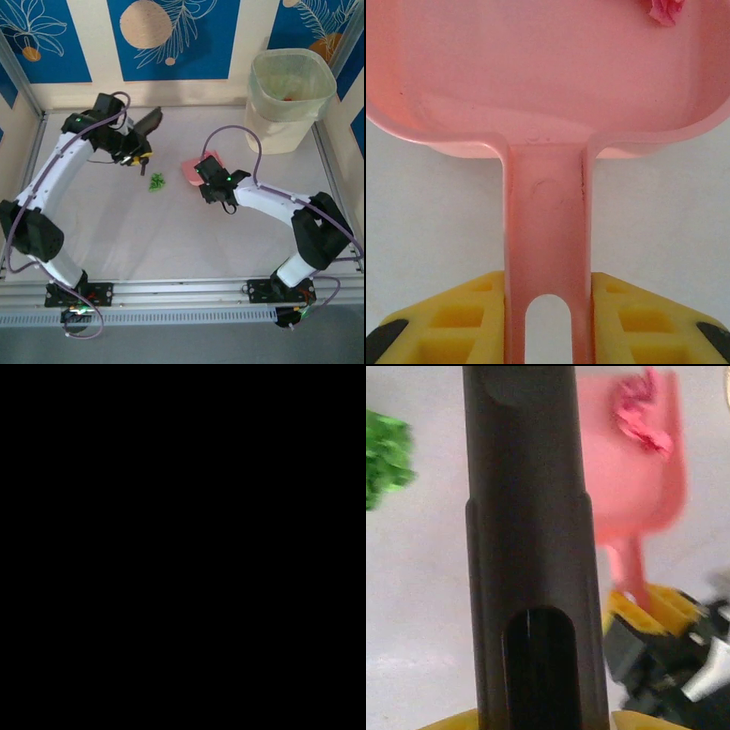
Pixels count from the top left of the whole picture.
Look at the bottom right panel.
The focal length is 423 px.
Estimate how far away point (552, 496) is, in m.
0.075
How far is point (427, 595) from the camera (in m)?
0.321
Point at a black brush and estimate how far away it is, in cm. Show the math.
Pixel: (527, 522)
Edges: (470, 578), (596, 571)
Size in pixels = √((596 − 470)² + (578 − 571)²) = 126 px
Physical size ≈ 2.3 cm
Distance from the camera = focal length × physical size / size in pixels = 423 × 2.3 / 126 = 7.7 cm
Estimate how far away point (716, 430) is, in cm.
47.4
